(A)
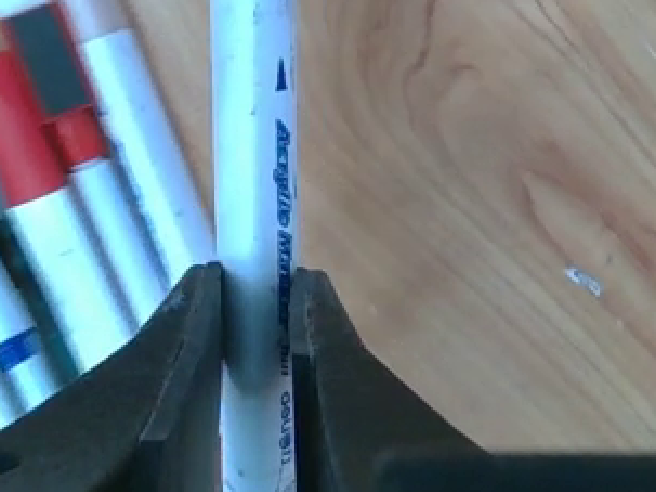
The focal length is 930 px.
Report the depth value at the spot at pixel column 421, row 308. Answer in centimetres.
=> 21.3 cm
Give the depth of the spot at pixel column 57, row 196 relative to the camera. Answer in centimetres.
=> 19.0 cm
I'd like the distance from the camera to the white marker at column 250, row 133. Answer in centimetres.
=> 13.3 cm
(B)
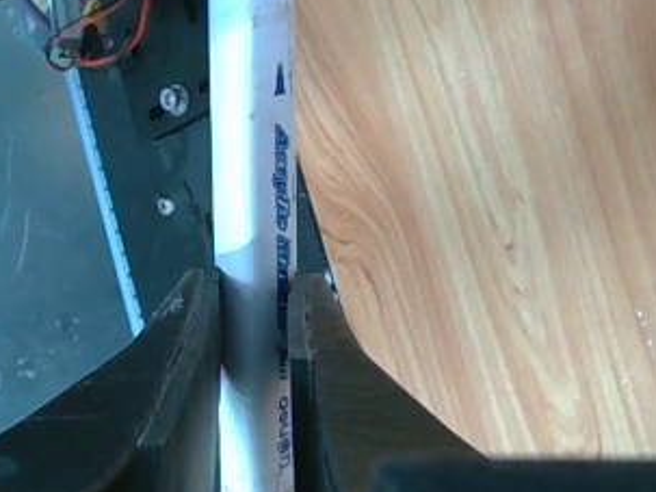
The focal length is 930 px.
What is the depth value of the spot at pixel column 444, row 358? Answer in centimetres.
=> 35.3 cm
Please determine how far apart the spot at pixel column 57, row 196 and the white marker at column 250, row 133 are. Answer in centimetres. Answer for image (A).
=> 7.3 cm
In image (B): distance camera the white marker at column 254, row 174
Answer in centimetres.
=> 13.6 cm
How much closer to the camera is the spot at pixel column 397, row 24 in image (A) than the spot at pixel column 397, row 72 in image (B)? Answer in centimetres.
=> 15.0 cm
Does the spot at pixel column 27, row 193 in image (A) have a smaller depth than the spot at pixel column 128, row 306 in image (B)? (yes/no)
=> Yes
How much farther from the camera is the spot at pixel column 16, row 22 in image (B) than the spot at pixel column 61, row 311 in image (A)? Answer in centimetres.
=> 29.2 cm
